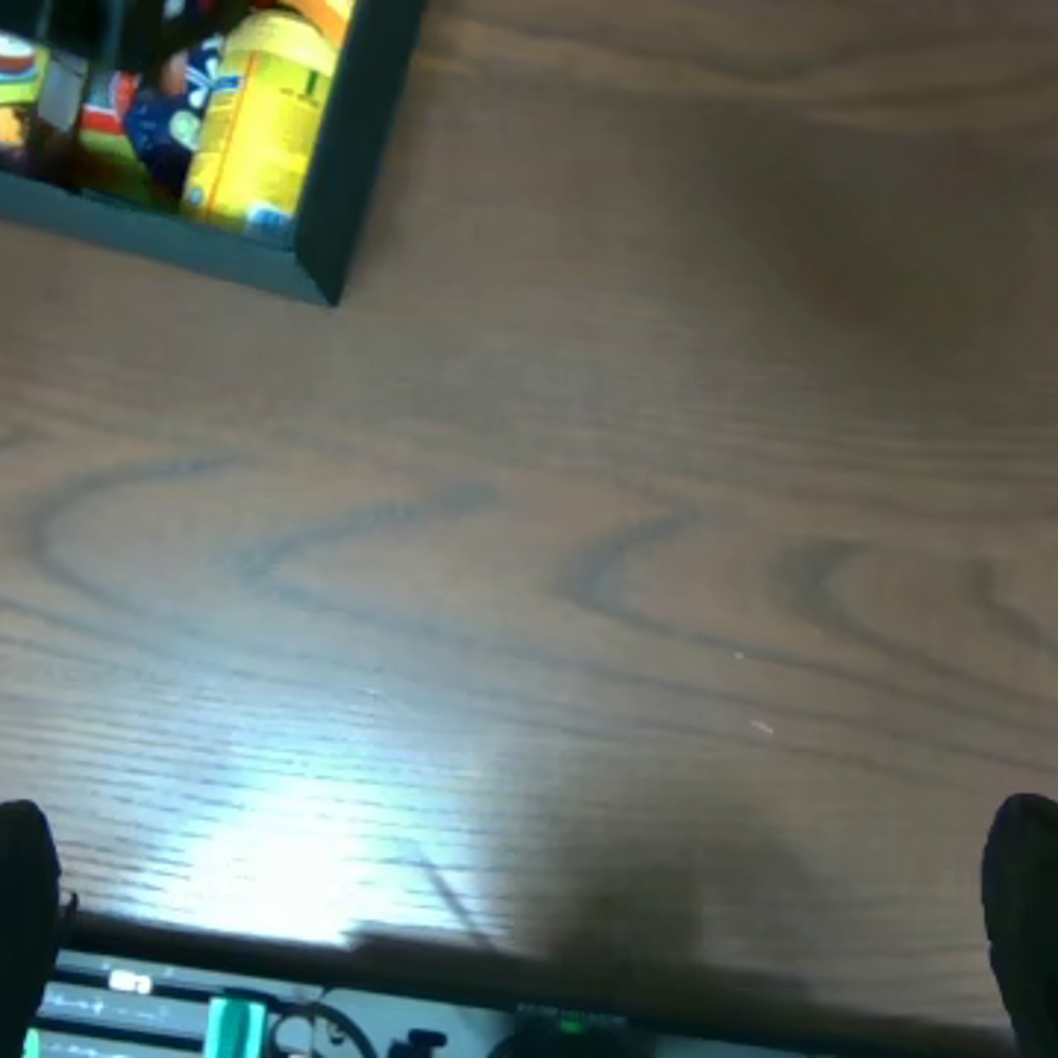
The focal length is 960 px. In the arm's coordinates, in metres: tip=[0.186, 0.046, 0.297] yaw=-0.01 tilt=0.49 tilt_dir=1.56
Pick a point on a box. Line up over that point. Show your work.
Box: at (354, 130)
Going straight down, the gripper lands at: (507, 651)
Gap right in the image ~ -0.061 m
Gap up in the image ~ 0.203 m
Image right, in the arm's axes = (cos(yaw), sin(yaw)) = (cos(-0.01), sin(-0.01)) = (1.000, -0.010)
Image up, in the arm's axes = (-sin(yaw), cos(yaw)) = (0.010, 1.000)
Move = gap right * image right + gap up * image up = -0.061 * (1.000, -0.010) + 0.203 * (0.010, 1.000) = (-0.059, 0.204) m
New position = tip + move = (0.186, 0.046) + (-0.059, 0.204) = (0.127, 0.250) m
Length of the move = sqrt((-0.059)**2 + 0.204**2) = 0.212 m
Already lined up (within 0.02 m)? 0.212 >= 0.02, so no
